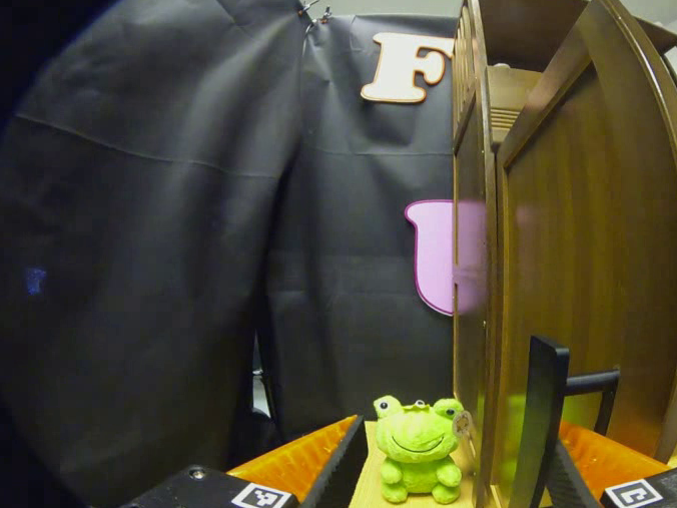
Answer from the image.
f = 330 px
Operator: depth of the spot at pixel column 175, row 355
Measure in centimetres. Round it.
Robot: That's 36 cm.
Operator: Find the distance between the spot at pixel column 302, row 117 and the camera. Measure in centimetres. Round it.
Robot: Close to 72 cm.
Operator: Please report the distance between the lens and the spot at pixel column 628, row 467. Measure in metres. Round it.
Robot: It's 0.05 m away.
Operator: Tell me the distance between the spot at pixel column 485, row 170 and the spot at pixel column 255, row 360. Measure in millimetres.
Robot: Estimated: 583 mm.
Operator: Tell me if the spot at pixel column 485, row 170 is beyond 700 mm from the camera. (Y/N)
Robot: N
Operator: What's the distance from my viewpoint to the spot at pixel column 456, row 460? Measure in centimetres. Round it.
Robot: Roughly 44 cm from the viewpoint.
